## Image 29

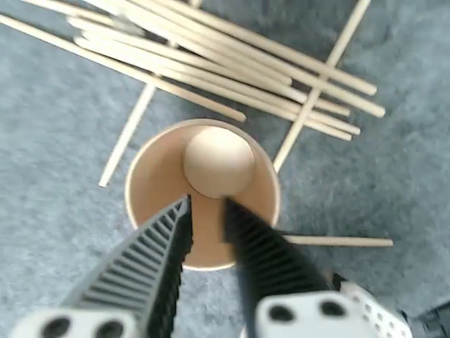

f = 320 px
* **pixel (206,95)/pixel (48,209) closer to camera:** pixel (206,95)
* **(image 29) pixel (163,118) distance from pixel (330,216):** 14 centimeters
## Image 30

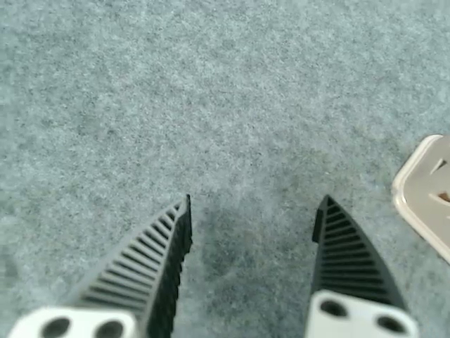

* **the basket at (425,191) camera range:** 19 centimeters
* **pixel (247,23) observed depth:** 21 centimeters
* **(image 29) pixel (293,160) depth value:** 22 centimeters
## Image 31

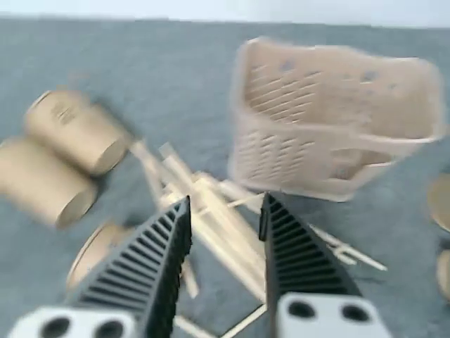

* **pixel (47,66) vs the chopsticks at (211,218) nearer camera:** the chopsticks at (211,218)
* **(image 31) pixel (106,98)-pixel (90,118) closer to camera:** pixel (90,118)
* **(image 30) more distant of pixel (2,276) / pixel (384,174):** pixel (384,174)
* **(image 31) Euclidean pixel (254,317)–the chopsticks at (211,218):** 11 centimeters
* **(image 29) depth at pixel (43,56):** 22 centimeters
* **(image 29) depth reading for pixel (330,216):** 23 centimeters
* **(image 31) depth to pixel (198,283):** 32 centimeters
